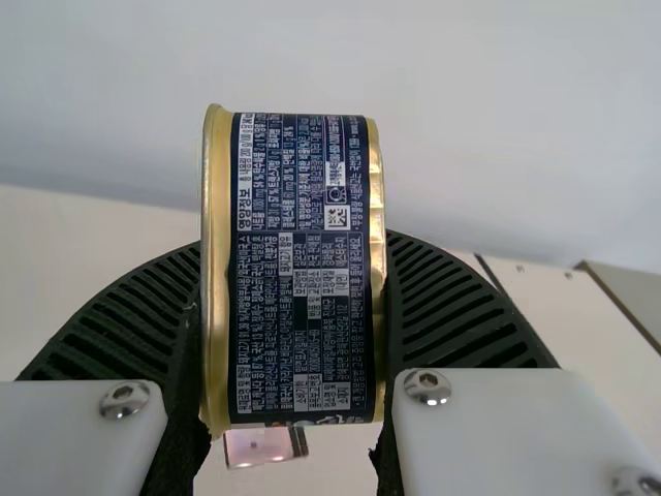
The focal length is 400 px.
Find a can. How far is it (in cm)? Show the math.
Location: (294, 224)
Opposite edges: (292, 423), (294, 114)
Span in pixels = √((294 − 292)² + (423 − 114)²) = 309 px
Actual span ≈ 8.0 cm
Distance = focal length × actual span ÷ span in pixels = 400 × 8.0 ÷ 309 = 10.4 cm
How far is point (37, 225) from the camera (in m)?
0.311
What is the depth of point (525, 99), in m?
0.441
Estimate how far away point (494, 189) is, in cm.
52.7
